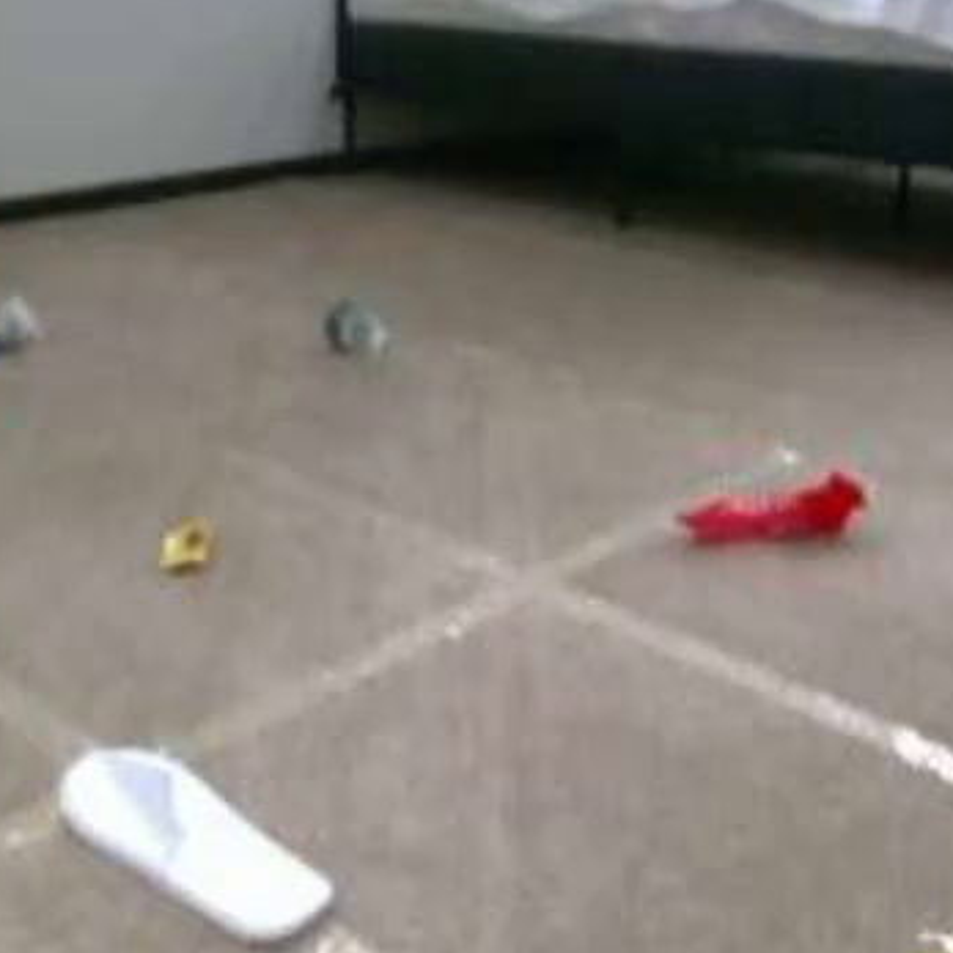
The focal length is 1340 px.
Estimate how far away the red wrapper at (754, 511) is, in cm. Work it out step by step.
True span ~ 23.2 cm
Edge pixels: (679, 517), (868, 504)
Apparent span = sqrt((868 - 679)**2 + (517 - 504)**2) = 189 px
Depth = focal length * true span / apparent span = 1340 * 23.2 / 189 = 164.5 cm
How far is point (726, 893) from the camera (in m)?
1.01
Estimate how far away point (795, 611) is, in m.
1.43
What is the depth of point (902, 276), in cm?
284.3
